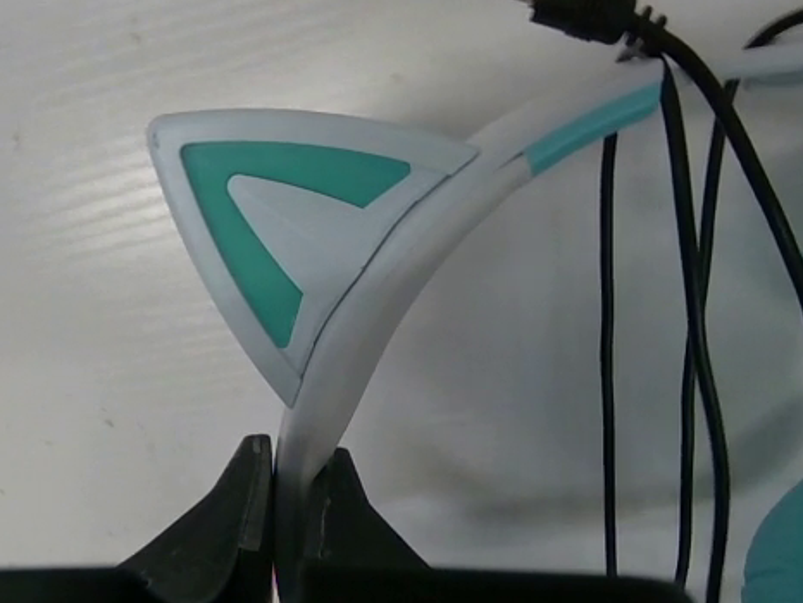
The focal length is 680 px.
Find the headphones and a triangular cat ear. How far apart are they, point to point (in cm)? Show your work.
Headphones: pixel (317, 221), depth: about 11.2 cm
Triangular cat ear: pixel (283, 198), depth: about 11.1 cm
Offset in the image plane: about 0.7 cm
Depth offset = 11.2 - 11.1 = 0.1 cm
Straight-line distance = sqrt(offset in the image plane^2 + depth offset^2) = sqrt(0.7^2 + 0.1^2) = 0.7 cm
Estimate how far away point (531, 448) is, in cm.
22.7
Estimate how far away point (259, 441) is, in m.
0.140
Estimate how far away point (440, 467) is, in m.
0.233
